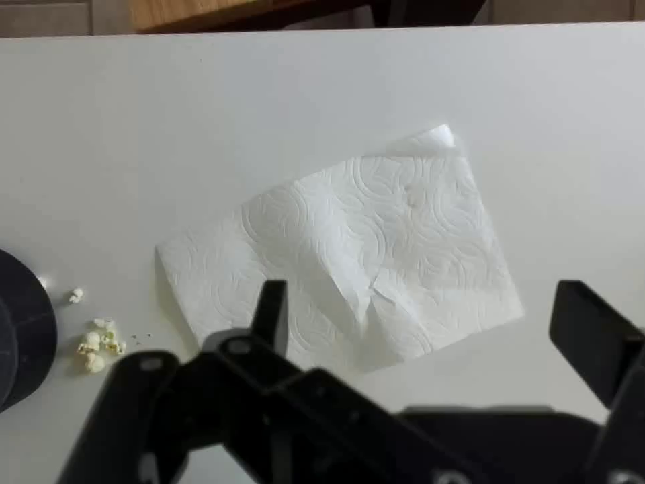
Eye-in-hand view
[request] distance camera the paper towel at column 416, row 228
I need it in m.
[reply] Depth: 0.426 m.
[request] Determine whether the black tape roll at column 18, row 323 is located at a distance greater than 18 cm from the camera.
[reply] yes
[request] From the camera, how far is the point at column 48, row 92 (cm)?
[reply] Looks like 44.0 cm.
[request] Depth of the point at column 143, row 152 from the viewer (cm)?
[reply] I'd estimate 43.9 cm.
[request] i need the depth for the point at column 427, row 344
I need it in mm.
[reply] The depth is 434 mm.
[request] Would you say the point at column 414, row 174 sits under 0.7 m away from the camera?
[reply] yes
